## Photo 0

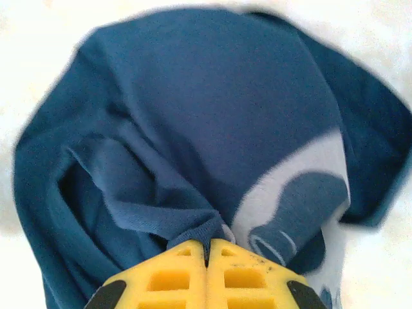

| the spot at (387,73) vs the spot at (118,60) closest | spot at (387,73) |
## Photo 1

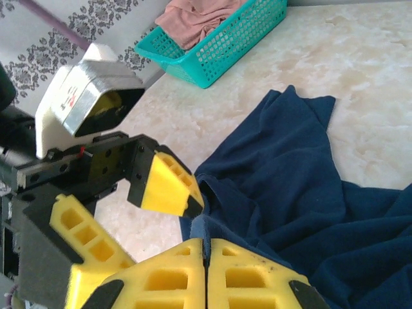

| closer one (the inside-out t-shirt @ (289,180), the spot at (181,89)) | inside-out t-shirt @ (289,180) |
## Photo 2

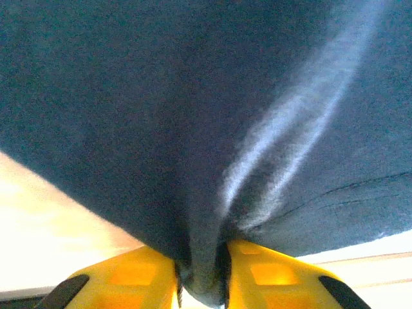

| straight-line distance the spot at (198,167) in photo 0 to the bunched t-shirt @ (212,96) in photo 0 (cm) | 5.7 |
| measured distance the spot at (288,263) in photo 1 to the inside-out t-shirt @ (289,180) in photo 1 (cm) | 9.8 |
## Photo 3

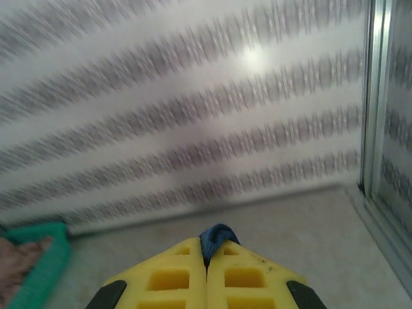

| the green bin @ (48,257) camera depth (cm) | 72.2 |
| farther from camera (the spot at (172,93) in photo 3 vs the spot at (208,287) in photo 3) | spot at (172,93) in photo 3 |
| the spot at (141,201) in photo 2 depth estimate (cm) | 7.6 |
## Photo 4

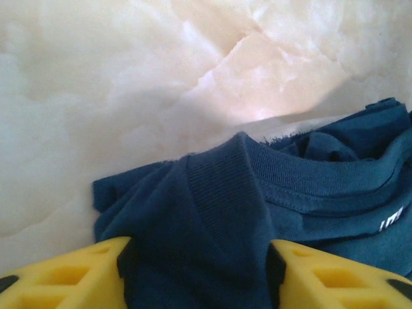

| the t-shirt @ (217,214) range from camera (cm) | 9.1 |
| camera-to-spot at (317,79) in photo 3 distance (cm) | 58.1 |
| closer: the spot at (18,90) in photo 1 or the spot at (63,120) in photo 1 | spot at (63,120) in photo 1 |
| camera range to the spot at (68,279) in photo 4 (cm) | 7.2 |
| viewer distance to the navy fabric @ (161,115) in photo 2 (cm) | 6.7 |
